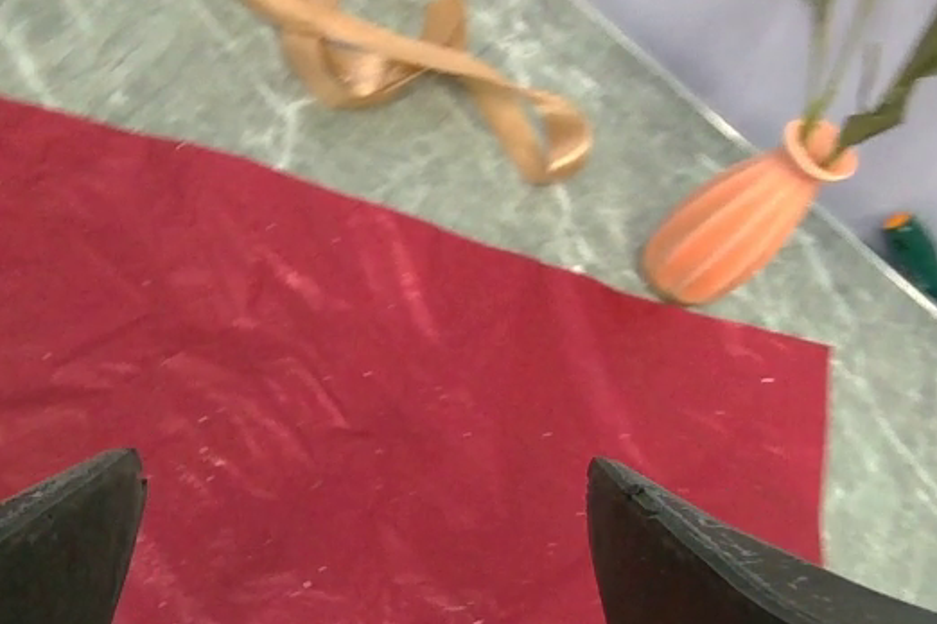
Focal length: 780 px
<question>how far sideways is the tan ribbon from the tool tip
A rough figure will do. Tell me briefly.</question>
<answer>Probably 0.02 m left.</answer>
